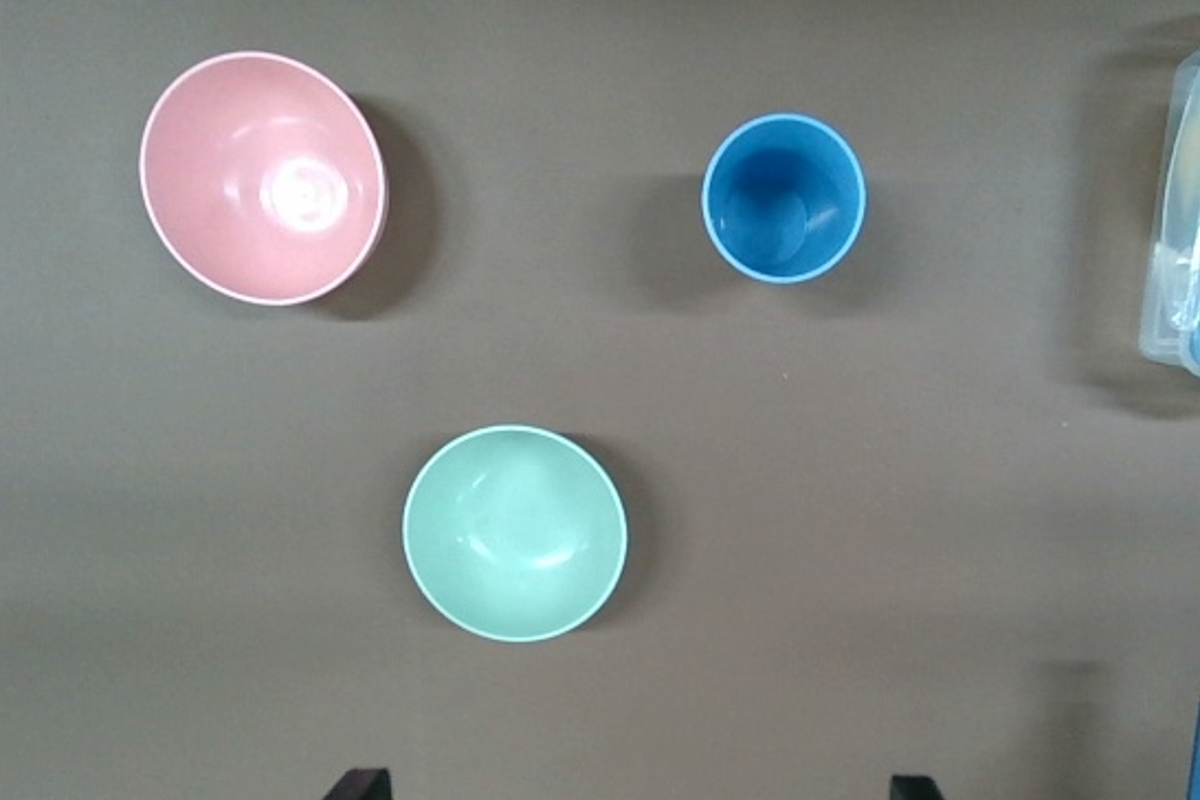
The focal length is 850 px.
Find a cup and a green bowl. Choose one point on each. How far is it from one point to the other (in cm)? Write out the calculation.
Cup: at (783, 183), depth ≈ 51.5 cm
Green bowl: at (515, 519), depth ≈ 56.4 cm
Difference across the image ≈ 26.9 cm
Depth difference = 56.4 - 51.5 = 4.9 cm
Straight-line distance = sqrt(difference across the image^2 + depth difference^2) = sqrt(26.9^2 + 4.9^2) = 27.3 cm
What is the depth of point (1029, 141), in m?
0.53
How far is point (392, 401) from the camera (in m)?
0.55
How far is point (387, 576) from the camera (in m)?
0.57
